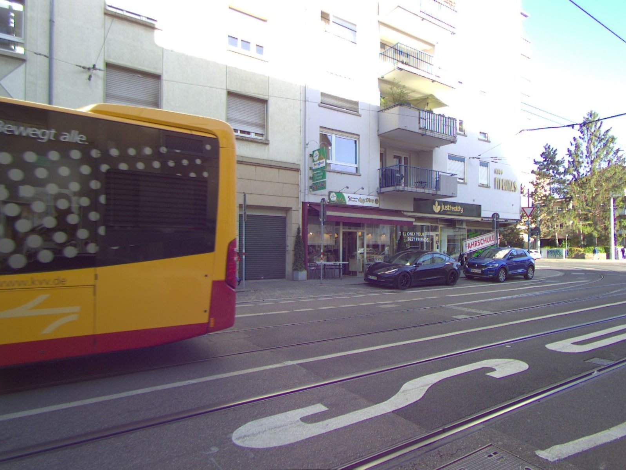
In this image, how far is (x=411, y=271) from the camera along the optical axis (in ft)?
49.0

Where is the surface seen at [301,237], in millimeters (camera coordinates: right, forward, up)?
(-522, 16736, -114)

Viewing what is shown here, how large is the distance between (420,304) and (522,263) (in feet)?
40.0

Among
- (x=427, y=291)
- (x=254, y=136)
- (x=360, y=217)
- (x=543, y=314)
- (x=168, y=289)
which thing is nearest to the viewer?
(x=168, y=289)

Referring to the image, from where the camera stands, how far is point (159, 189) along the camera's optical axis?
453 centimetres

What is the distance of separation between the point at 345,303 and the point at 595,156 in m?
62.0

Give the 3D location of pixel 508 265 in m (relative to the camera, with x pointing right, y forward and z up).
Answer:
(9.20, 18.05, -1.37)

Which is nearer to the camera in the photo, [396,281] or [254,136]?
[254,136]

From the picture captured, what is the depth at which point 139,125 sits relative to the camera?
14.0 feet

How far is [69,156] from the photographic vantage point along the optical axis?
403 cm

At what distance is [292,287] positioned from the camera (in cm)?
1333

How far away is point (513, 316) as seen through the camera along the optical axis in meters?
7.98

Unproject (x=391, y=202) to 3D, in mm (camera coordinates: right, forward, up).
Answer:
(4004, 19692, 1608)

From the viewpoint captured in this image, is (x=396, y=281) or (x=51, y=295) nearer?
(x=51, y=295)

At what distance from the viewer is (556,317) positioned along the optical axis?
7.82 meters

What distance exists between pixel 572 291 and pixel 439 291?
413 centimetres

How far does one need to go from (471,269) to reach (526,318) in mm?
11009

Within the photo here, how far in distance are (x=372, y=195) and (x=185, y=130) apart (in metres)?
14.9

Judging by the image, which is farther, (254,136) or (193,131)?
(254,136)

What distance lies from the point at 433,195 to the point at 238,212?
58.4 ft

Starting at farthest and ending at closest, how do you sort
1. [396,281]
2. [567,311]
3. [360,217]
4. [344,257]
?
[344,257], [360,217], [396,281], [567,311]

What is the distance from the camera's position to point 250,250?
5.17 metres

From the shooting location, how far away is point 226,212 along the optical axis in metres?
5.08
